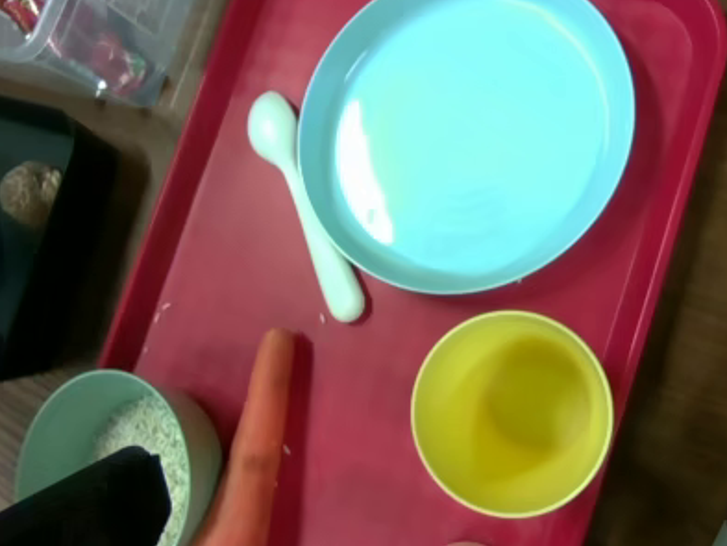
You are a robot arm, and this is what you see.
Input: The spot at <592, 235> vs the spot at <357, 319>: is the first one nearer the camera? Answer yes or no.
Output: Yes
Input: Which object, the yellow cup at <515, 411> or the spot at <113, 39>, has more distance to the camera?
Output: Farther: the spot at <113, 39>
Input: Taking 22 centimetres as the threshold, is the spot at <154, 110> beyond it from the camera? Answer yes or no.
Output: Yes
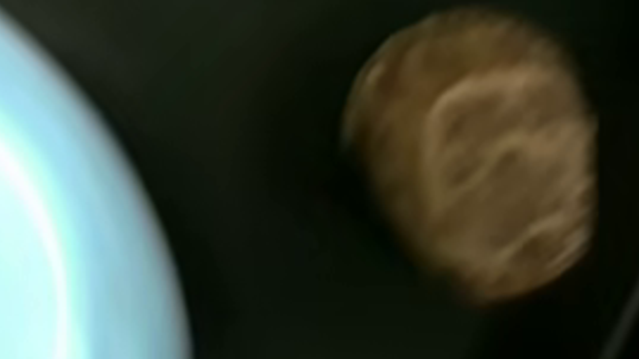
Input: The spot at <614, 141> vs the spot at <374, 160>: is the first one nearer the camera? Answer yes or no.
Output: No
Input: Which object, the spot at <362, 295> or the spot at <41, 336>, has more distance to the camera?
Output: Farther: the spot at <362, 295>
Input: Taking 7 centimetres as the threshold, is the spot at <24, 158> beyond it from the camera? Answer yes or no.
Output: Yes
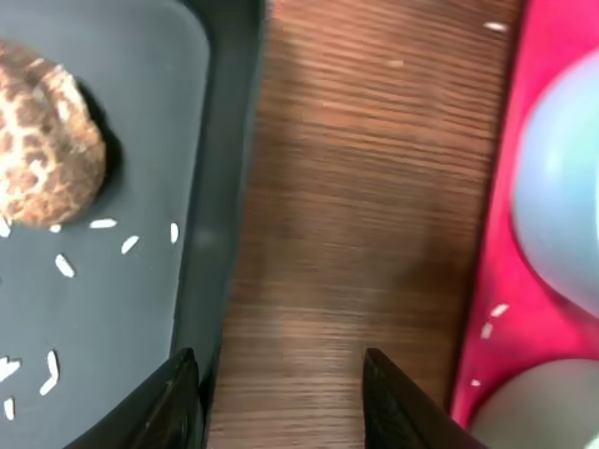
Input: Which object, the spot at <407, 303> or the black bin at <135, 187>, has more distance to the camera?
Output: Farther: the spot at <407, 303>
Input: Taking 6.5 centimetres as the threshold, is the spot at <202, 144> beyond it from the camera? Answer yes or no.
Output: Yes
